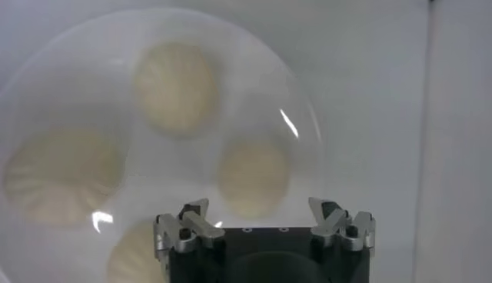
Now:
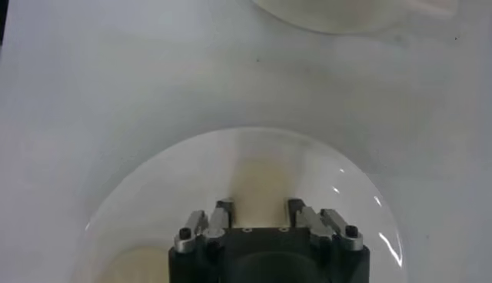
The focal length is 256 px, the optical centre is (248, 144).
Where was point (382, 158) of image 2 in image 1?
[300, 49]
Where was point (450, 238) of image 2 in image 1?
[363, 122]
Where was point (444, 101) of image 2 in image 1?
[350, 0]
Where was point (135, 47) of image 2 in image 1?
out of view
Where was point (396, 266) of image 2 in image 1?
[318, 142]
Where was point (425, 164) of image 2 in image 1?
[338, 56]
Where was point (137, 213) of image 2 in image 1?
[56, 92]
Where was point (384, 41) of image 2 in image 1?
out of view
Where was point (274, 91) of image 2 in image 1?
out of view
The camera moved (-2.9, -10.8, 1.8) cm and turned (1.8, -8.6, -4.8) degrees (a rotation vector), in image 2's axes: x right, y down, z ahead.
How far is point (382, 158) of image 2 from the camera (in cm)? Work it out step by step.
Same point in image 1: (300, 49)
Lens distortion: small
Corrected for the turn = (300, 49) rotated by (-1.8, 8.6, 4.8) degrees = (349, 60)
Parallax in y = 60 − 158 = -98 px
Pixels from centre = 60 − 144 = -84 px
Depth = (focal length × move down − pixels from centre × move ahead) ÷ parallax = (256 × (-10.8) − (-84) × 1.8) ÷ (-98) = (-2764.8 − (-151.2)) ÷ (-98) = -2613.6 ÷ (-98) = 26.7 cm
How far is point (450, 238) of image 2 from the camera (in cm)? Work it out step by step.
Same point in image 1: (363, 122)
Lens distortion: small
Corrected for the turn = (363, 122) rotated by (-1.8, 8.6, 4.8) degrees = (414, 141)
Parallax in y = 141 − 238 = -97 px
Pixels from centre = 141 − 144 = -3 px
Depth = (focal length × move down − pixels from centre × move ahead) ÷ parallax = (256 × (-10.8) − (-3) × 1.8) ÷ (-97) = (-2764.8 − (-5.4)) ÷ (-97) = -2759.4 ÷ (-97) = 28.4 cm
